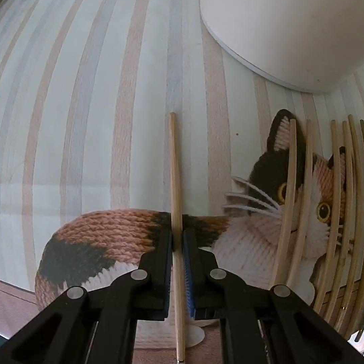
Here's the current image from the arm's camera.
1. Estimate the distance from the camera to the striped mat located at (72, 103). Measure in m. Round it. Leave out the unit.
0.13
2. what is distance of the spot at pixel (182, 228) to the camera
Measure in m. Round it. Leave out the unit.
0.13
3. How far are the striped mat located at (72, 103) and the spot at pixel (54, 100) from each other? Measure in m. Round it. Leave out the unit.
0.02
4. Distance of the spot at pixel (209, 83) from the lens? Measure in m. Round it. Leave out the unit.
0.14
5. I'd like the distance from the camera to the spot at pixel (19, 300). Measure in m. Round it. Leave out the unit.
0.12
6. 0.08 meters: is the spot at pixel (135, 178) farther than that from the camera?
yes
